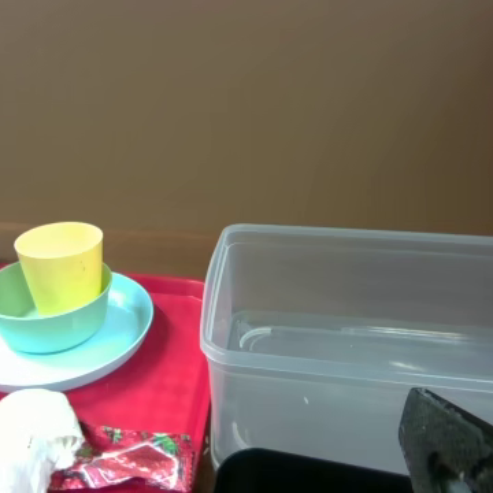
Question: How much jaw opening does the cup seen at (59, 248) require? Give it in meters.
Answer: ~0.069 meters

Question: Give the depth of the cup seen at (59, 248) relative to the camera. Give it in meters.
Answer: ~0.391 meters

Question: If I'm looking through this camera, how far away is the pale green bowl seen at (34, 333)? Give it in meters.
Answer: ~0.361 meters

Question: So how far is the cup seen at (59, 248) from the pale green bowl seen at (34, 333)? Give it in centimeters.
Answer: ~7.6 centimeters

